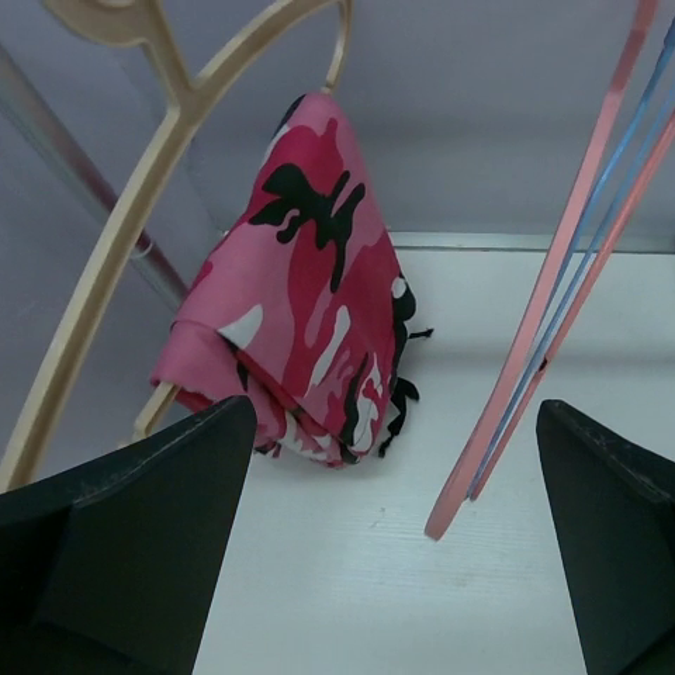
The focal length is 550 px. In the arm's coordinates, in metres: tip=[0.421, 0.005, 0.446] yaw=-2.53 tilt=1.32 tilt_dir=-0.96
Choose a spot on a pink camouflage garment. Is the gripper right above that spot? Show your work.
Pink camouflage garment: at (317, 310)
Going straight down, the gripper lands at: (417, 550)
Gap right in the image ≈ -0.070 m
Gap up in the image ≈ 0.144 m
Image right, in the arm's axes = (cos(yaw), sin(yaw)) = (cos(-2.53), sin(-2.53)) = (-0.819, -0.574)
Image up, in the arm's axes = (-sin(yaw), cos(yaw)) = (0.574, -0.819)
Move = gap right * image right + gap up * image up = -0.070 * (-0.819, -0.574) + 0.144 * (0.574, -0.819) = (0.140, -0.078) m
Goal = tip + move = (0.421, 0.005) + (0.140, -0.078) = (0.561, -0.073) m
Distance to move = sqrt(0.140^2 + (-0.078)^2) = 0.160 m
Lined up (within 0.02 m)? 0.160 >= 0.02, so no
